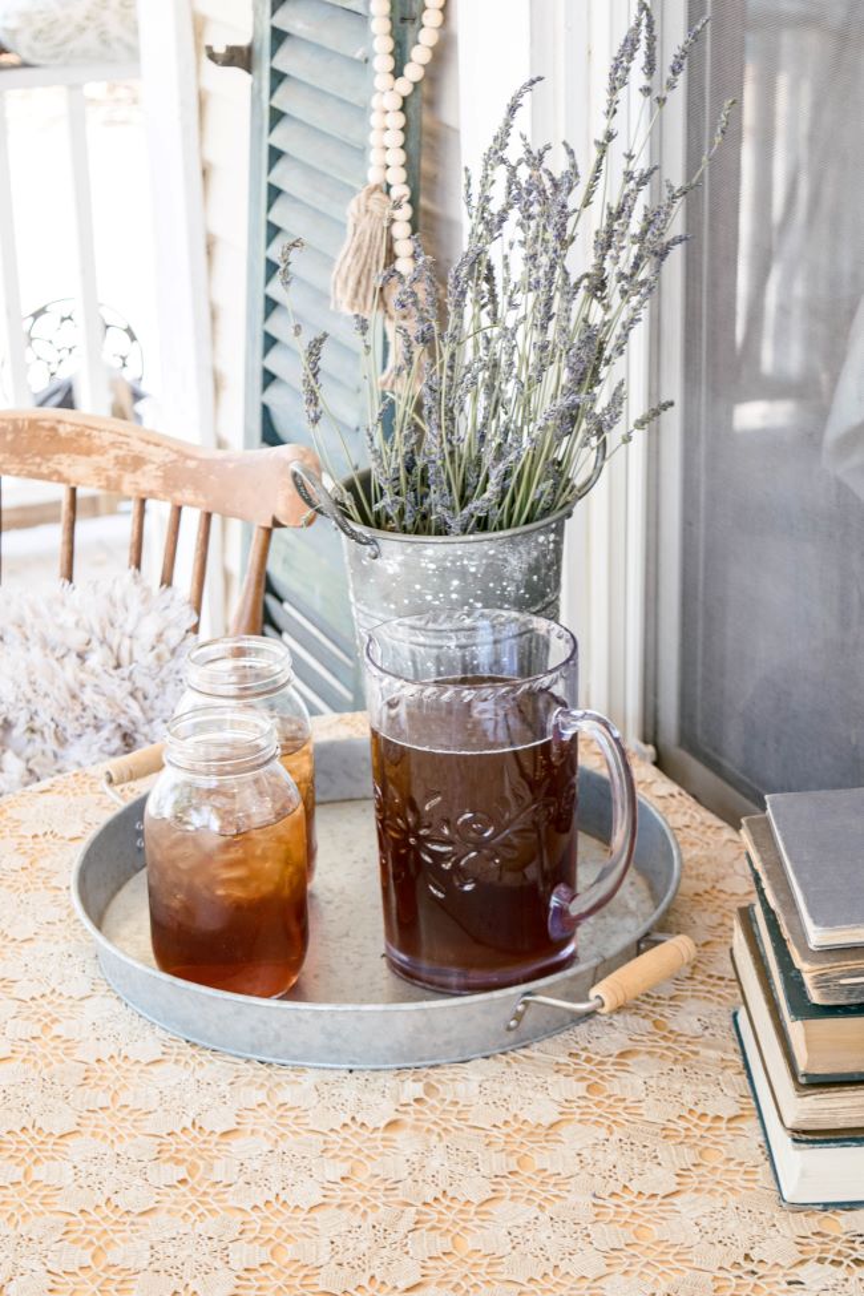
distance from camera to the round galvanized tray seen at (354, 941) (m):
1.40
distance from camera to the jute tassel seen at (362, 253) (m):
1.96
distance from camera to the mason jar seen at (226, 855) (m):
1.30
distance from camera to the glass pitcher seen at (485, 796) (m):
1.28
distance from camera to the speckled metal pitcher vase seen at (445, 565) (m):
1.45
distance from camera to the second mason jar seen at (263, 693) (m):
1.44
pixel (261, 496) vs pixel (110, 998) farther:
pixel (261, 496)
